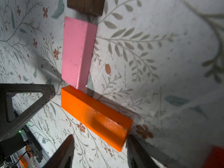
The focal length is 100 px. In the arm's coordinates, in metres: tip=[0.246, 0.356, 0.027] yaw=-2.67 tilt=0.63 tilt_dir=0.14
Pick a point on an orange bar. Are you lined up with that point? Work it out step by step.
Orange bar: at (94, 116)
Going straight down, the gripper lands at: (102, 140)
Error right in the picture ≈ -0.008 m
Error up in the picture ≈ 0.021 m
Picture right, in the arm's axes = (cos(yaw), sin(yaw)) = (cos(-2.67), sin(-2.67)) = (-0.891, -0.454)
Picture up, in the arm's axes = (-sin(yaw), cos(yaw)) = (0.454, -0.891)
Move = error right × picture right + error up × picture up = -0.008 × (-0.891, -0.454) + 0.021 × (0.454, -0.891) = (0.017, -0.015) m
New position = tip + move = (0.246, 0.356) + (0.017, -0.015) = (0.263, 0.341) m
Length of the move = √(0.017² + (-0.015)²) = 0.023 m
Lined up (within 0.02 m)? 0.023 ≥ 0.02, so no
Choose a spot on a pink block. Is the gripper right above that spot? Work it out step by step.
Pink block: at (77, 51)
Going straight down, the gripper lands at: (102, 140)
Error right in the picture ≈ -0.028 m
Error up in the picture ≈ 0.078 m
Picture right, in the arm's axes = (cos(yaw), sin(yaw)) = (cos(-2.67), sin(-2.67)) = (-0.891, -0.454)
Picture up, in the arm's axes = (-sin(yaw), cos(yaw)) = (0.454, -0.891)
Move = error right × picture right + error up × picture up = -0.028 × (-0.891, -0.454) + 0.078 × (0.454, -0.891) = (0.060, -0.057) m
New position = tip + move = (0.246, 0.356) + (0.060, -0.057) = (0.306, 0.299) m
Length of the move = √(0.060² + (-0.057)²) = 0.083 m
Lined up (within 0.02 m)? 0.083 ≥ 0.02, so no
